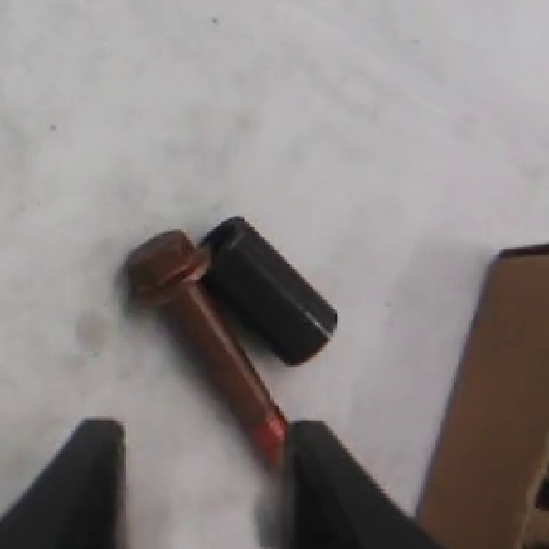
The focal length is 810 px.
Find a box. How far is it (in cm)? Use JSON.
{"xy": [514, 377], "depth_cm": 20.5}
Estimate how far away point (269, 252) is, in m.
0.185
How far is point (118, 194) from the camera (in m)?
0.184
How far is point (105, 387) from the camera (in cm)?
17.8
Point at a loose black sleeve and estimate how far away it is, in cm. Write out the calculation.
Location: (269, 289)
Endpoints: (207, 235), (321, 349)
Span in the image = √((321 − 207)² + (349 − 235)²) = 161 px
Actual span ≈ 3.7 cm
Depth = focal length × actual span ÷ span in the image = 810 × 3.7 ÷ 161 = 18.6 cm
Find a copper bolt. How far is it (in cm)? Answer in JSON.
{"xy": [204, 330], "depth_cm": 17.8}
